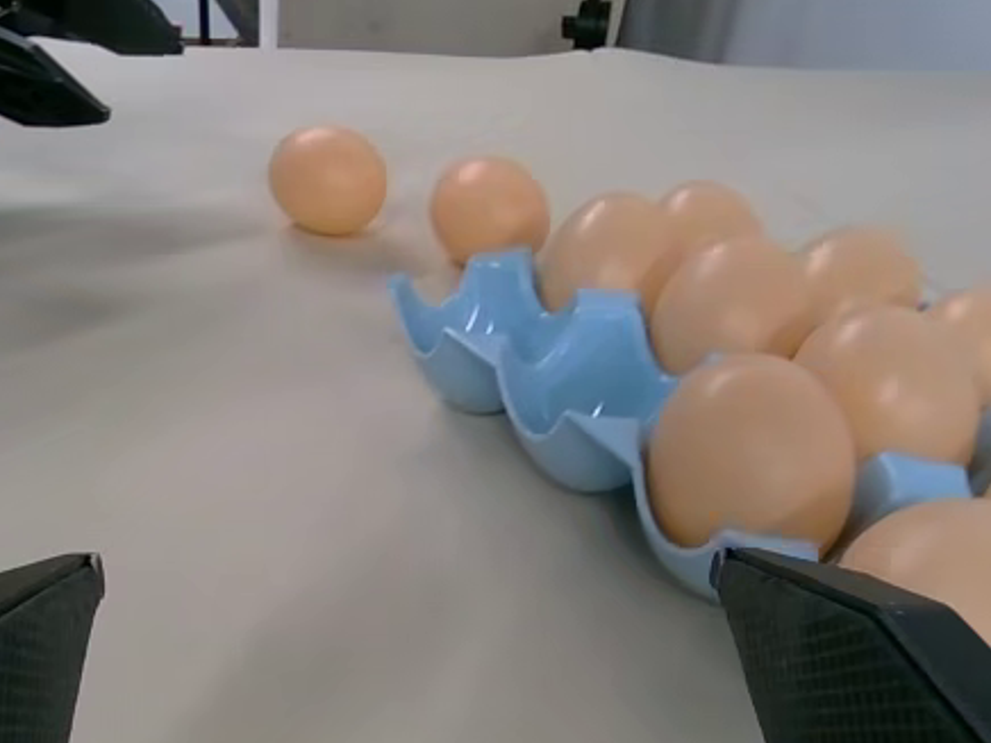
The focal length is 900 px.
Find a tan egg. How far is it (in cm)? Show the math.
Position in the image: (748, 453)
Endpoints: (649, 449), (853, 453)
Size in pixels = √((853 - 649)² + (453 - 449)²) = 204 px
Physical size ≈ 4.1 cm
Depth = focal length · physical size / size in pixels = 900 · 4.1 / 204 = 18.1 cm
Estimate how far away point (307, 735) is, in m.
0.169
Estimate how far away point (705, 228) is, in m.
0.288
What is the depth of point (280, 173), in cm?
34.8
